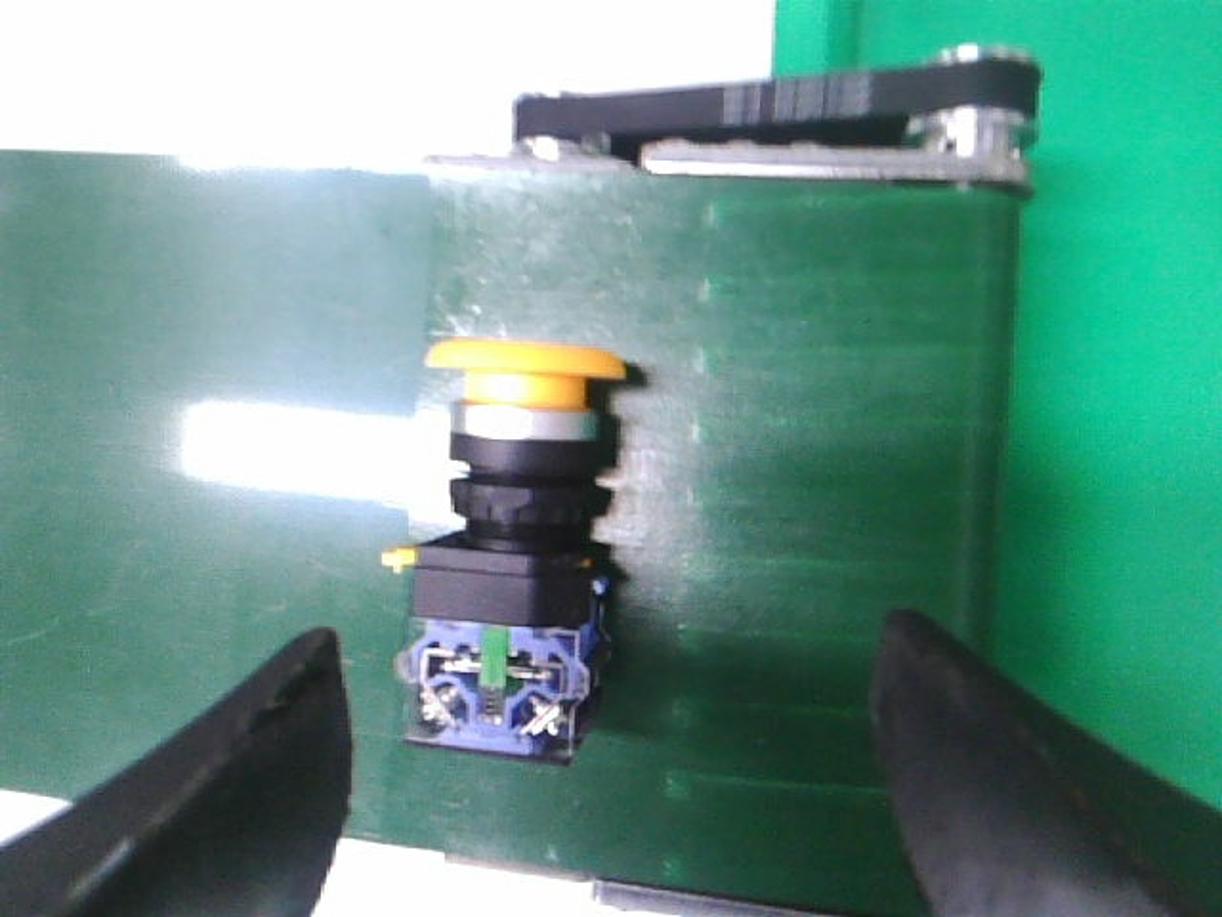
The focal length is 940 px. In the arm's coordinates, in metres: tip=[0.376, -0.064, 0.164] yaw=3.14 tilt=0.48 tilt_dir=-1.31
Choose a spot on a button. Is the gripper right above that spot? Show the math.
Button: at (510, 554)
Where the gripper would land: (680, 625)
Error right in the picture ≈ -0.029 m
Error up in the picture ≈ 0.016 m
Picture right, in the arm's axes = (cos(yaw), sin(yaw)) = (cos(3.14), sin(3.14)) = (-1.000, 0.002)
Picture up, in the arm's axes = (-sin(yaw), cos(yaw)) = (-0.002, -1.000)
Move = error right × picture right + error up × picture up = -0.029 × (-1.000, 0.002) + 0.016 × (-0.002, -1.000) = (0.029, -0.016) m
Goal = tip + move = (0.376, -0.064) + (0.029, -0.016) = (0.405, -0.080) m
Length of the move = √(0.029² + (-0.016)²) = 0.033 m
Lined up (within 0.02 m)? 0.033 ≥ 0.02, so no
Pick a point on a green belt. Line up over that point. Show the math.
Green belt: at (802, 495)
Where the gripper would land: (680, 625)
Error right in the picture ≈ 0.027 m
Error up in the picture ≈ 0.027 m
Picture right, in the arm's axes = (cos(yaw), sin(yaw)) = (cos(3.14), sin(3.14)) = (-1.000, 0.002)
Picture up, in the arm's axes = (-sin(yaw), cos(yaw)) = (-0.002, -1.000)
Move = error right × picture right + error up × picture up = 0.027 × (-1.000, 0.002) + 0.027 × (-0.002, -1.000) = (-0.027, -0.027) m
Goal = tip + move = (0.376, -0.064) + (-0.027, -0.027) = (0.349, -0.091) m
Length of the move = √((-0.027)² + (-0.027)²) = 0.038 m
Lined up to begin with (within 0.02 m)? 0.038 ≥ 0.02, so no
